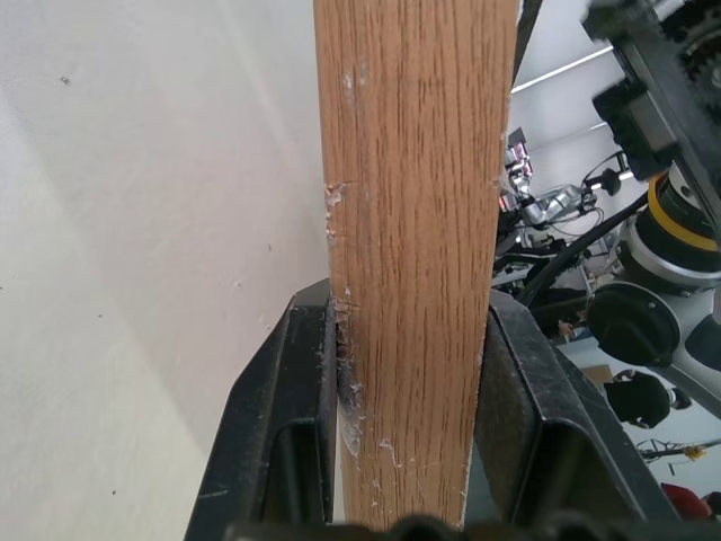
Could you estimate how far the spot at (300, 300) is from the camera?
About 3.3 in from the camera.
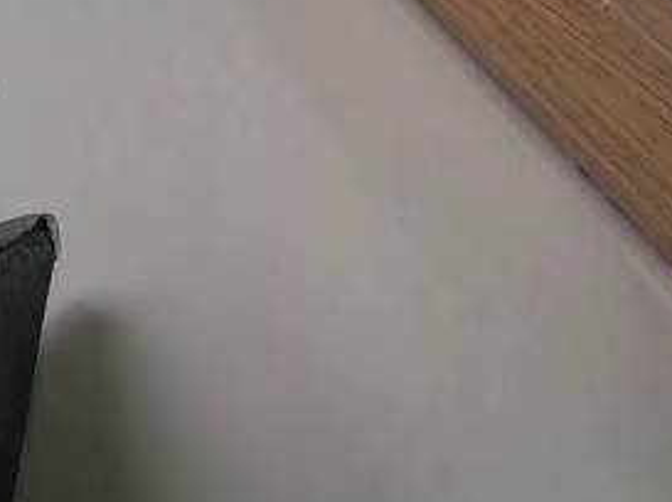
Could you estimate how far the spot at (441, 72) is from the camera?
About 5.7 in from the camera.
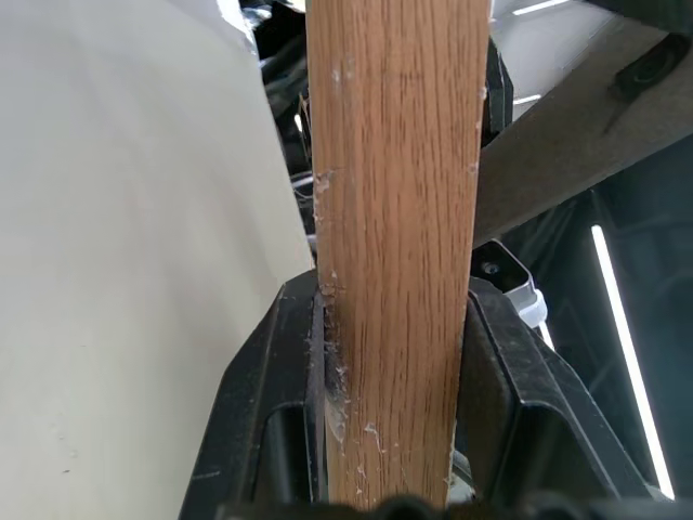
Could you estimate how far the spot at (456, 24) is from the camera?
About 2.6 in from the camera.
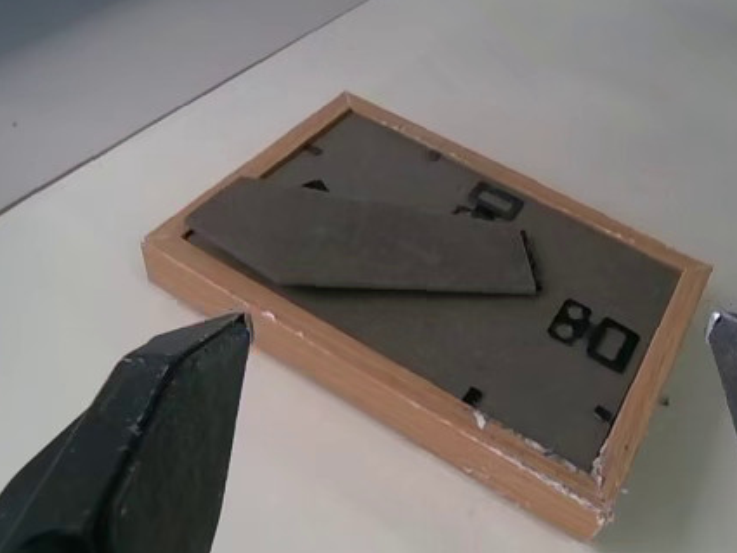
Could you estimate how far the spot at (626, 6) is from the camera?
About 16.9 in from the camera.
